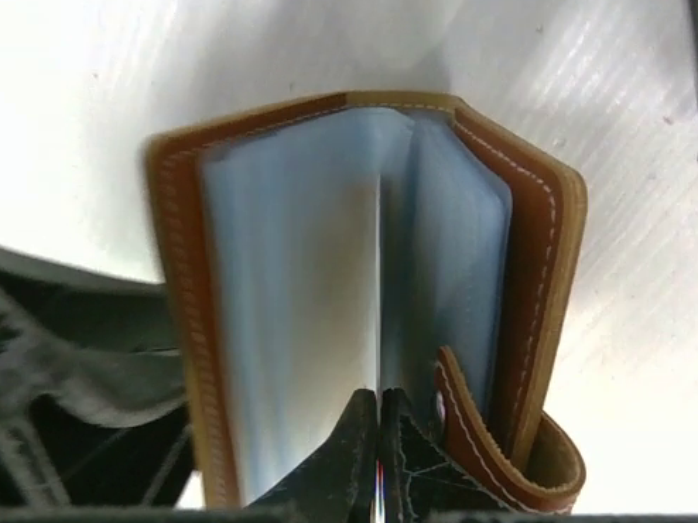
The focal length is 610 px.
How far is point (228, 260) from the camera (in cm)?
12.1
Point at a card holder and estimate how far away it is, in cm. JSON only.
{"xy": [369, 224], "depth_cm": 15.9}
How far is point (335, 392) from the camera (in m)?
0.16
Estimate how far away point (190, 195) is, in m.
0.11
